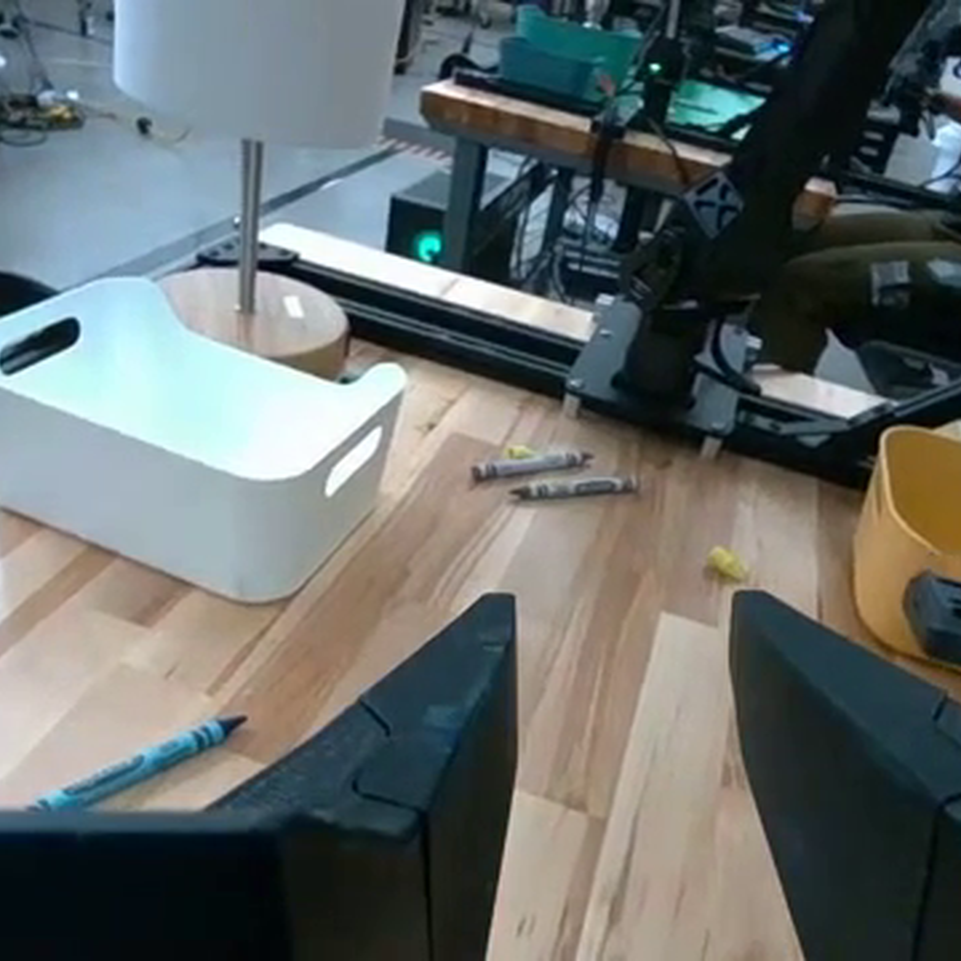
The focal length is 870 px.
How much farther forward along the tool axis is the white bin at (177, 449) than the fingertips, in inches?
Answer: approximately 10.4 inches
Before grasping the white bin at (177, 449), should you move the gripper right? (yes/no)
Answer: no
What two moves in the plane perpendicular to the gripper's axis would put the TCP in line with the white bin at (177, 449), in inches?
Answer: left by 6.9 inches, down by 2.3 inches
